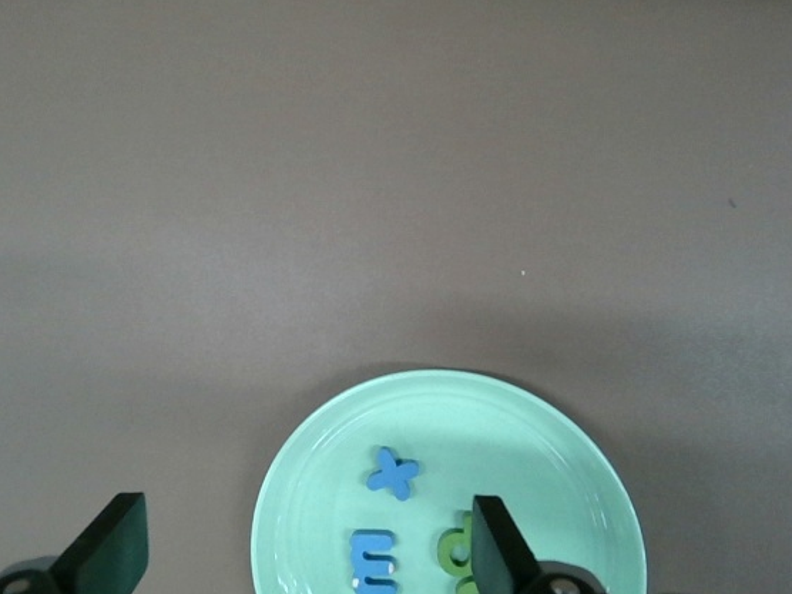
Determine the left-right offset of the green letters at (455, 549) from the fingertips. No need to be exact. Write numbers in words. Right: seven centimetres
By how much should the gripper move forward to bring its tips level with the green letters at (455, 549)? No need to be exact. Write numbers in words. Thirteen centimetres
